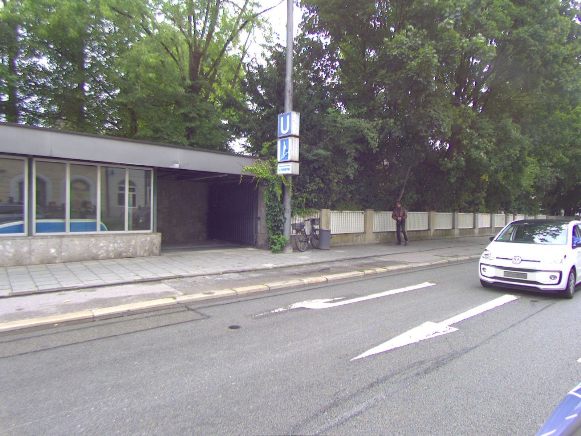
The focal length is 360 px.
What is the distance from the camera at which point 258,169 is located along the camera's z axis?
11.6 metres

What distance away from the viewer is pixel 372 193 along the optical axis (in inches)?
614

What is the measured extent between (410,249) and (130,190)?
10.3 metres

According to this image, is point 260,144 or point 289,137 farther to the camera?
point 260,144

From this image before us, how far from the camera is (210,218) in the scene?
15105 millimetres

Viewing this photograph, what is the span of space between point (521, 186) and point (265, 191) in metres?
21.8

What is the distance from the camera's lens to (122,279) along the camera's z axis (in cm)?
729

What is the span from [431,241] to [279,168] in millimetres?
9488

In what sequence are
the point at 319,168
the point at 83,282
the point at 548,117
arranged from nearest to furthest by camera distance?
the point at 83,282 → the point at 319,168 → the point at 548,117

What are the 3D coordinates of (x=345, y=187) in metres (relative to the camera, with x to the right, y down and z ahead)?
(2.24, -1.21, 14.77)

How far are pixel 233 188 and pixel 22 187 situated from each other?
265 inches

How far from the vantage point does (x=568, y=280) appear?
6628 millimetres

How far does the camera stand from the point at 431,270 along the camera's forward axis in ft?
32.3

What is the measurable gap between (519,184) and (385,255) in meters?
18.8

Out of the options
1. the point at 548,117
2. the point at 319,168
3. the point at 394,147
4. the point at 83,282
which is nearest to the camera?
the point at 83,282

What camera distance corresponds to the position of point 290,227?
12272 millimetres

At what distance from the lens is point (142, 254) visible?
9.92 metres

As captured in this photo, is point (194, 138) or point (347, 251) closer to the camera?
point (347, 251)

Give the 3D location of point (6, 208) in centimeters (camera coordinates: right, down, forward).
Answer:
(-877, -30, 1114)

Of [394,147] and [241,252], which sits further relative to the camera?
[394,147]

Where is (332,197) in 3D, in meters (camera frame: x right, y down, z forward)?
(1.68, -0.80, 14.27)

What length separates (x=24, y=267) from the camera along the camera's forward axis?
7.93 meters

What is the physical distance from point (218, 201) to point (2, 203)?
6.91m
